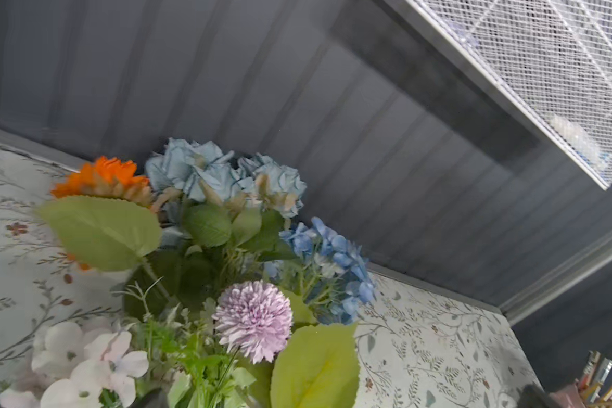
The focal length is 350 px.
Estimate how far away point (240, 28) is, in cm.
38.3
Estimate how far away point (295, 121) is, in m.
0.47
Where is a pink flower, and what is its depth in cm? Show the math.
Location: (253, 317)
Endpoints: (220, 297), (288, 338)
Apparent size = sqrt((288 - 220)**2 + (338 - 297)**2) = 79 px
Physical size ~ 6.5 cm
Depth = focal length * physical size / apparent size = 350 * 6.5 / 79 = 28.8 cm
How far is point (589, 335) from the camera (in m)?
0.77
